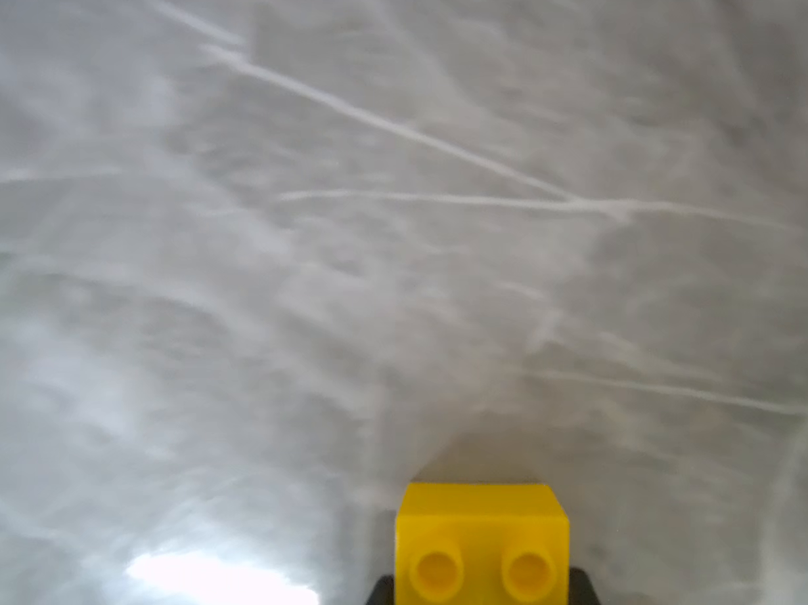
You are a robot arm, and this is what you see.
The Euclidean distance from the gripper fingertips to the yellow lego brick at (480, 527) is 3 cm.
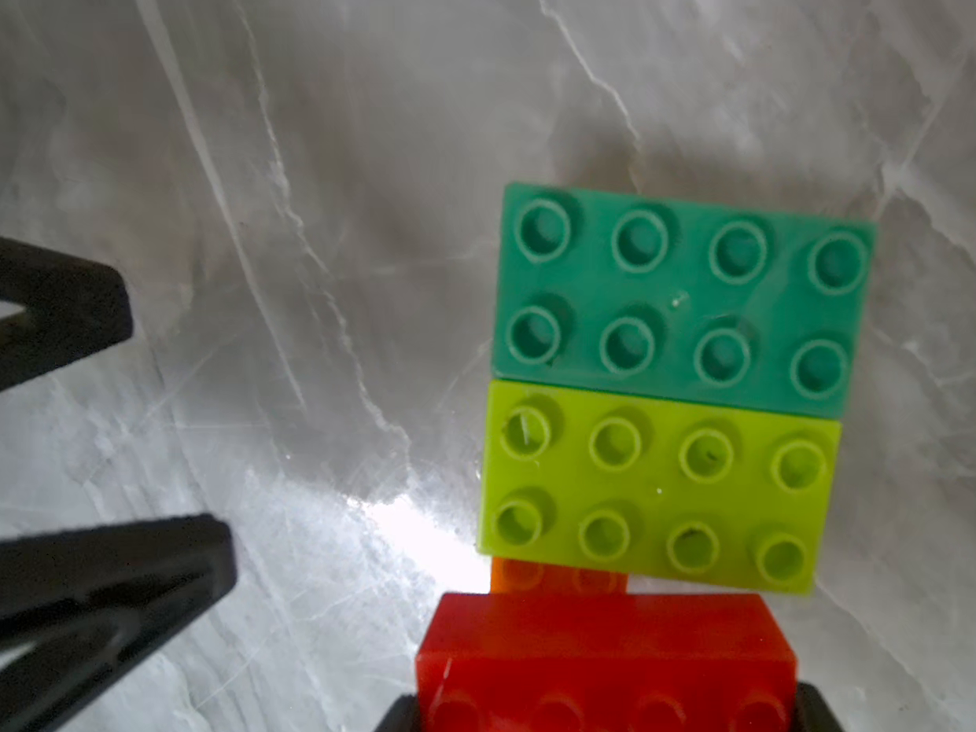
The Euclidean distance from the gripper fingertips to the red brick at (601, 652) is 2 cm.
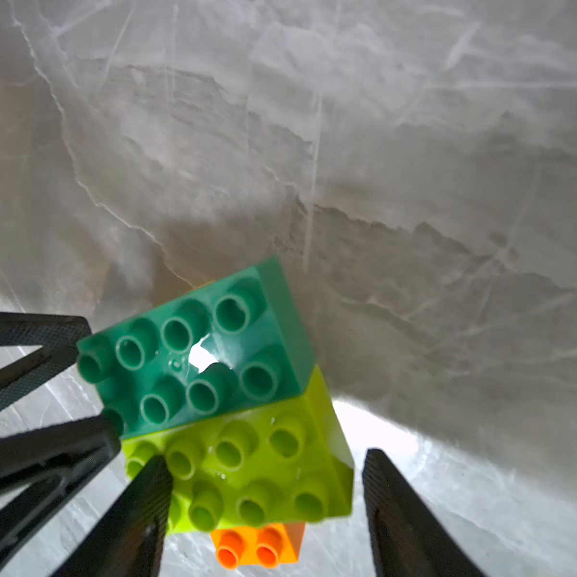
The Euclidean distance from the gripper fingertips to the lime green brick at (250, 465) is 1 cm.
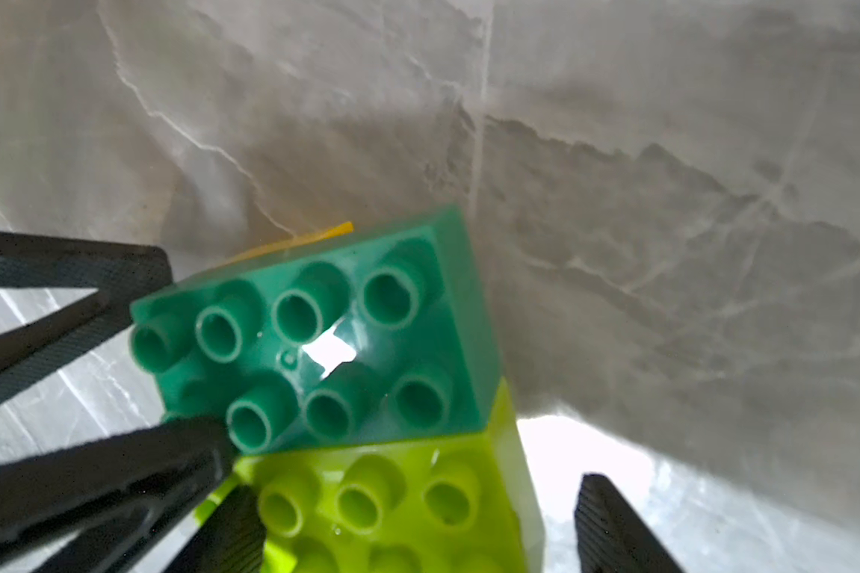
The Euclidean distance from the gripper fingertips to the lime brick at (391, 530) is 1 cm.
